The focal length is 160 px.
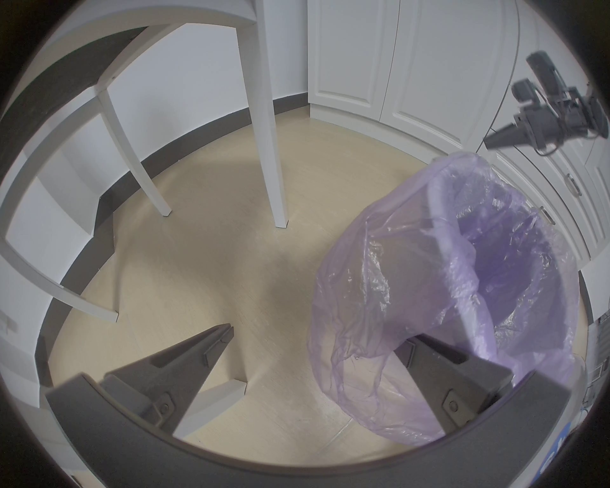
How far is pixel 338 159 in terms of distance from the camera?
20.71 inches

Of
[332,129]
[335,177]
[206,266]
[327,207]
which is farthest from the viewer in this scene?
[332,129]

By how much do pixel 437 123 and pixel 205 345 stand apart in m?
0.795

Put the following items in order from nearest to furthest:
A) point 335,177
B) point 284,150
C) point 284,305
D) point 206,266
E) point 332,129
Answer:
point 284,305
point 206,266
point 335,177
point 284,150
point 332,129

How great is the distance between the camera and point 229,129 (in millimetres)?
678

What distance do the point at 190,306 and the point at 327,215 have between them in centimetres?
36.0

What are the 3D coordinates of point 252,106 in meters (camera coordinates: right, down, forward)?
(-0.065, -0.171, 0.160)

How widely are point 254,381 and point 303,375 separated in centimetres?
8.1

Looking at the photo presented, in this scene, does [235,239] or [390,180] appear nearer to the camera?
[235,239]

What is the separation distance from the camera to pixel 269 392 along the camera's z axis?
20.4 cm

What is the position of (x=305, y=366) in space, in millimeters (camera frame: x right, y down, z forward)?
(1, 195, 228)

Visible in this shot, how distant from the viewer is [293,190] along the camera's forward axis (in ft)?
1.443

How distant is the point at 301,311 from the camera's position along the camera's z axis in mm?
276

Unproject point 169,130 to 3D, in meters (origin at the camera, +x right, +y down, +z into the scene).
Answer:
(-0.564, -0.477, 0.475)

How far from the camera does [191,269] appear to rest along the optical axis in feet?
1.040

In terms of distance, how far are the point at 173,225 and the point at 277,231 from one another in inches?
12.03

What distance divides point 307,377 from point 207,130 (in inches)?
37.57

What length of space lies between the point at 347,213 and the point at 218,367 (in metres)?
0.419

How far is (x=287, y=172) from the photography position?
48.6 cm

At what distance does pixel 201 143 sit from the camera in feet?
2.025

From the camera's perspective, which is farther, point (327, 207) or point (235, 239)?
point (327, 207)

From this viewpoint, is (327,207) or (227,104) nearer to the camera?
(327,207)

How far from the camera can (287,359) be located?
9.20 inches
